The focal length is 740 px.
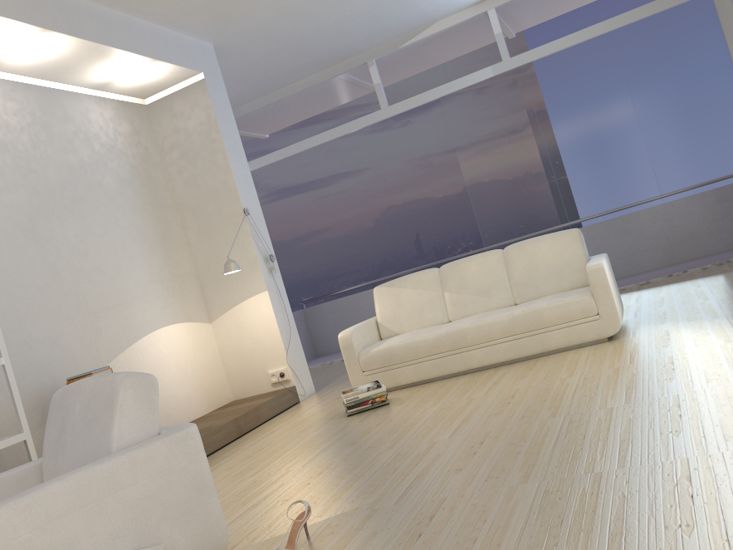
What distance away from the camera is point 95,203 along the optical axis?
240 inches

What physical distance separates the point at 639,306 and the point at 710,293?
61 centimetres

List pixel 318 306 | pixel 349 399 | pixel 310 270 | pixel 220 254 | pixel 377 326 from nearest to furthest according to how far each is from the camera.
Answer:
pixel 349 399, pixel 377 326, pixel 220 254, pixel 318 306, pixel 310 270

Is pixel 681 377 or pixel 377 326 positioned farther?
pixel 377 326

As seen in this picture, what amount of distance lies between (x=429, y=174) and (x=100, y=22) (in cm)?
945

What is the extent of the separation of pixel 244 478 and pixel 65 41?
3.44 metres

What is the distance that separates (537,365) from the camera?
17.1 feet

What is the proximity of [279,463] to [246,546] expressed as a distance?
1429 mm

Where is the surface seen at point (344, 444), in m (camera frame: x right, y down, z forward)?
(-0.13, 1.03, 4.48)

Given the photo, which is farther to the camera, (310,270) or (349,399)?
(310,270)

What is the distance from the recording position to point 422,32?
8.71m

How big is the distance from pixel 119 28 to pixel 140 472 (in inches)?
173

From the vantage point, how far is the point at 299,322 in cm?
1065

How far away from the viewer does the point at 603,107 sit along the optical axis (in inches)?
320

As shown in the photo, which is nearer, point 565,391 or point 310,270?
point 565,391

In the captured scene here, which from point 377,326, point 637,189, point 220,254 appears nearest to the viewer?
point 377,326

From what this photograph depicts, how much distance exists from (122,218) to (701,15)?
6.16m

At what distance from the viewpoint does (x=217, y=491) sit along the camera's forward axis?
13.8 ft

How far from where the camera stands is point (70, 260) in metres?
5.67

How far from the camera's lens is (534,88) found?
8.37 m

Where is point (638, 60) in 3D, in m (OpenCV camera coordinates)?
(2.91, -2.30, 7.96)

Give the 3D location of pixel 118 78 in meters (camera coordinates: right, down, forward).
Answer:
(-2.18, -1.73, 6.39)

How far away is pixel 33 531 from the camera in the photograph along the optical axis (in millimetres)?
2262
